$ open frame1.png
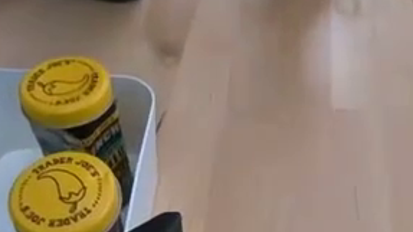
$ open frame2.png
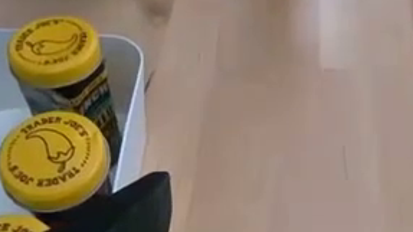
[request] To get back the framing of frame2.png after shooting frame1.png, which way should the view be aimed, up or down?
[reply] down
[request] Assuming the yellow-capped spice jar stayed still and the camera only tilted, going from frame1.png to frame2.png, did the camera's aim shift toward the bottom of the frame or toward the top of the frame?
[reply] toward the bottom of the frame
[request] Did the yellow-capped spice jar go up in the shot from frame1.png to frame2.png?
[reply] yes
